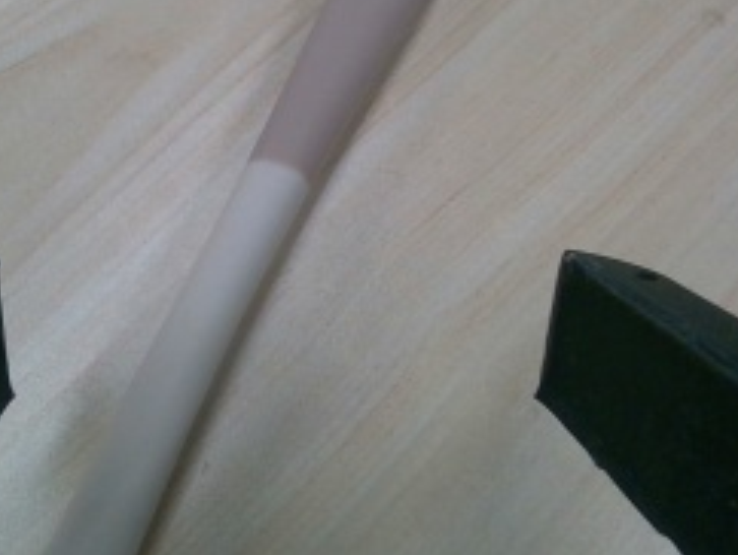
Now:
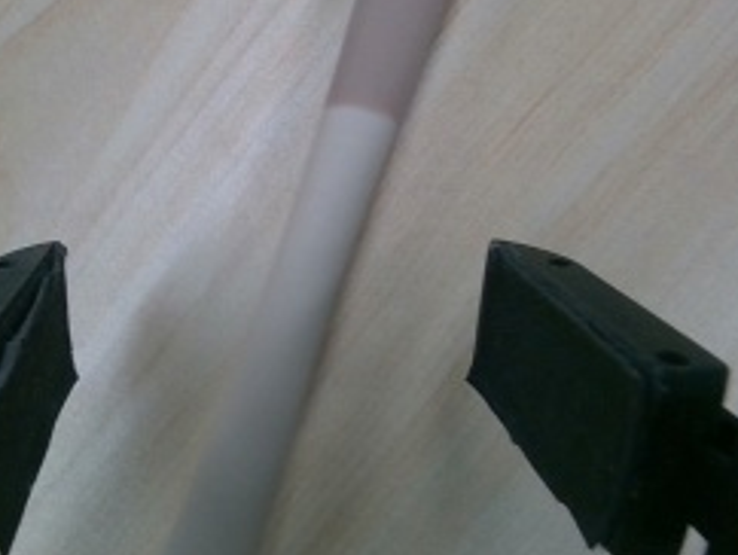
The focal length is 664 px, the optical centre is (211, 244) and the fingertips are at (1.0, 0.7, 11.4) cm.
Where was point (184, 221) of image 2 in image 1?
[119, 260]
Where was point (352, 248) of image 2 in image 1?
[259, 290]
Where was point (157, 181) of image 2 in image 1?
[98, 221]
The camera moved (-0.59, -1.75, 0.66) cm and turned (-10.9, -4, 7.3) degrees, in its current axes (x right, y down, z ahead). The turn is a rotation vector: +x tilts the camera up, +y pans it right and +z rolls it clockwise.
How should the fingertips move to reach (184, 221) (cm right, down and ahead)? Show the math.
Same point in image 1: (119, 260)
Lens distortion: small
Without the rotation = (119, 260) rotated by (10.9, 4, -7.3) degrees = (160, 142)
Disparity in y = 142 - 221 = -79 px
Pixels from centre = 142 - 244 = -102 px
Depth = (focal length * move down - pixels from centre * move ahead) / disparity = (664 * (-1.75) - (-102) * 0.66) / (-79) = (-1162 - (-67.32)) / (-79) = -1094.68 / (-79) = 13.9 cm
Right of the camera = (x - centre x) * depth / focal length = (184 - 211) * 13.9 / 664 = -0.6 cm
Down from the camera = (y - centre y) * depth / focal length = (221 - 244) * 13.9 / 664 = -0.5 cm
From the fingertips = (right, down, depth) - fingertips = (-0.6, -0.5, 13.9) - (1.0, 0.7, 11.4) = (-1.6, -1.2, 2.5) cm
Between the fingers? no
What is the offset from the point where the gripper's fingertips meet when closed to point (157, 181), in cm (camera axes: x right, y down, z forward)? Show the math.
Same point in image 1: (98, 221)
Lens distortion: small
Without the rotation = (98, 221) rotated by (10.9, 4, -7.3) degrees = (133, 105)
Disparity in y = 105 - 181 = -76 px
Pixels from centre = 105 - 244 = -139 px
Depth = (focal length * move down - pixels from centre * move ahead) / disparity = (664 * (-1.75) - (-139) * 0.66) / (-76) = (-1162 - (-91.74)) / (-76) = -1070.26 / (-76) = 14.1 cm
Right of the camera = (x - centre x) * depth / focal length = (157 - 211) * 14.1 / 664 = -1.1 cm
Down from the camera = (y - centre y) * depth / focal length = (181 - 244) * 14.1 / 664 = -1.3 cm
From the fingertips = (right, down, depth) - fingertips = (-1.1, -1.3, 14.1) - (1.0, 0.7, 11.4) = (-2.1, -2.0, 2.7) cm
Between the fingers? no
